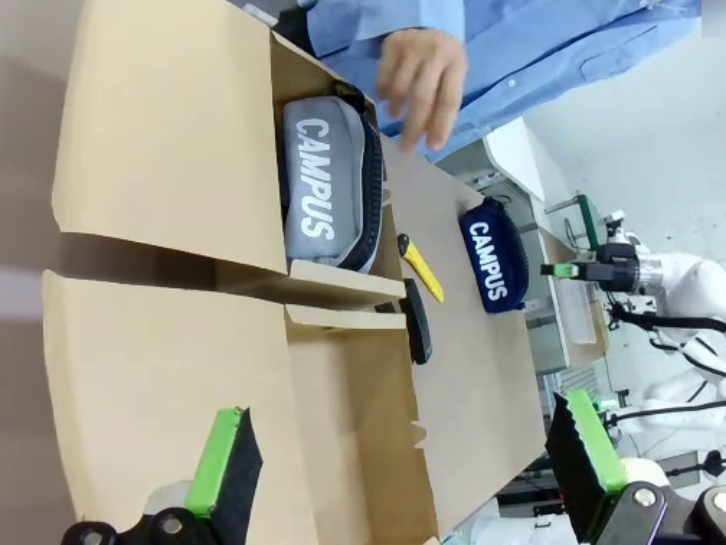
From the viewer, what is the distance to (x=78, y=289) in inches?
9.24

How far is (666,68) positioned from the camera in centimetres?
247.1

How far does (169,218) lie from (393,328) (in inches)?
10.49

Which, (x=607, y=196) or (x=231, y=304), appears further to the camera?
(x=607, y=196)

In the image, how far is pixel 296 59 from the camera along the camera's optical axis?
50.2 centimetres

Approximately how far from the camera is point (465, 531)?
961 mm

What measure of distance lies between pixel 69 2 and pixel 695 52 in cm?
303.8

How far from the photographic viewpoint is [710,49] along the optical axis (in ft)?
7.477

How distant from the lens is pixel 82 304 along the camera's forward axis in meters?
0.233

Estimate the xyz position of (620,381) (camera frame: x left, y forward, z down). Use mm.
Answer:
(-1504, 2764, 637)

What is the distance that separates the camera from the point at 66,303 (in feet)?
0.743

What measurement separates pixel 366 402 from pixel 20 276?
37.1 cm

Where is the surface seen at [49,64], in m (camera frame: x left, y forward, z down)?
(0.250, 0.341, -0.166)

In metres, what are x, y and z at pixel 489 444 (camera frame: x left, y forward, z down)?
(-0.215, 0.845, 0.295)

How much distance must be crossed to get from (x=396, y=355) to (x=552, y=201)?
6.060ft

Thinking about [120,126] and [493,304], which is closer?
[120,126]

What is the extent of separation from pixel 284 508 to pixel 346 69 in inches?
24.54

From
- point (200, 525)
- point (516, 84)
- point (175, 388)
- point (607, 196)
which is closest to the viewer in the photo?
point (200, 525)

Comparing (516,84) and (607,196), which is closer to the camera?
(516,84)

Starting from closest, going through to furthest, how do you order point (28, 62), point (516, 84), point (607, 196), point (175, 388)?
point (175, 388)
point (28, 62)
point (516, 84)
point (607, 196)

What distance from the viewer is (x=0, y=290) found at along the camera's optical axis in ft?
0.930

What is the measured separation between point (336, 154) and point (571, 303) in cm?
188.8

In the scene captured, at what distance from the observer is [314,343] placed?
21.25 inches
